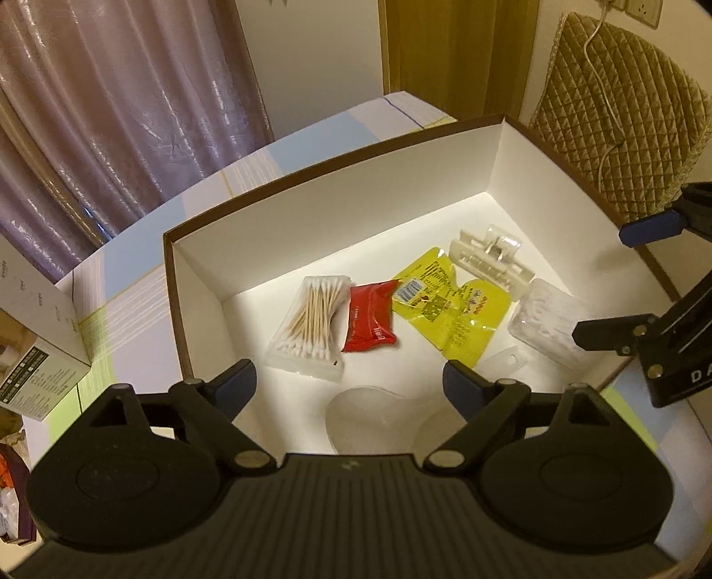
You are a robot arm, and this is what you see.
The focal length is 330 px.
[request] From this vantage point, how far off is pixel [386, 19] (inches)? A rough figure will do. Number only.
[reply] 16
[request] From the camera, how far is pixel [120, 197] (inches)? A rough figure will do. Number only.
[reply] 42
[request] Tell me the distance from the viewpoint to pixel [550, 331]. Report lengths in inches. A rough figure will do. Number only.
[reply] 10
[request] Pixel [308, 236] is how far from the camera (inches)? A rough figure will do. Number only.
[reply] 12
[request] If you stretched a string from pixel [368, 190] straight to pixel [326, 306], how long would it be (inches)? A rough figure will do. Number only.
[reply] 4
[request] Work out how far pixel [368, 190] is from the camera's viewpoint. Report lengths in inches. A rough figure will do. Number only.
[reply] 12
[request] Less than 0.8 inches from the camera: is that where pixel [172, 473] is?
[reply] no
